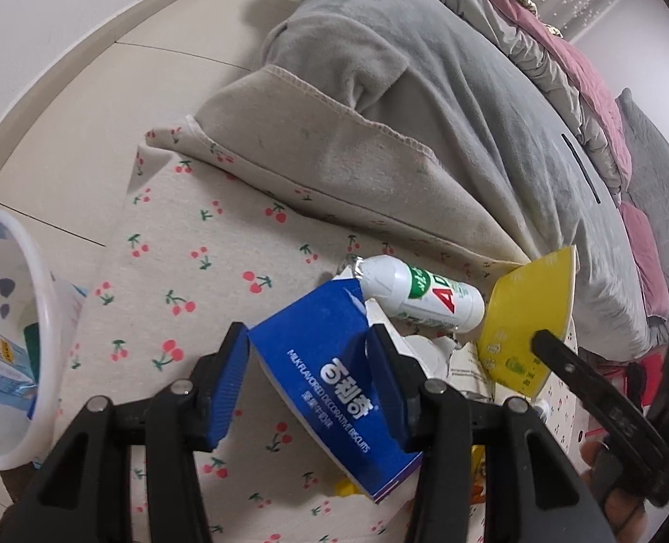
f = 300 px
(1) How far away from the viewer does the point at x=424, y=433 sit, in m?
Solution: I'd say 0.066 m.
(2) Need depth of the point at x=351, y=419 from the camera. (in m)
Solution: I'd estimate 0.104 m.
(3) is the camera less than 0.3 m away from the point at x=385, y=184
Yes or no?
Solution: yes
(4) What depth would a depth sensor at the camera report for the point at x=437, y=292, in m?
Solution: 0.179 m.
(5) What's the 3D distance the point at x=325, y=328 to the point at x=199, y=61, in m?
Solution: About 0.817 m, straight-line.
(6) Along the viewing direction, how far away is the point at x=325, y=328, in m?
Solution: 0.122 m, roughly.
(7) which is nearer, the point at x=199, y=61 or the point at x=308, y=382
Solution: It's the point at x=308, y=382.
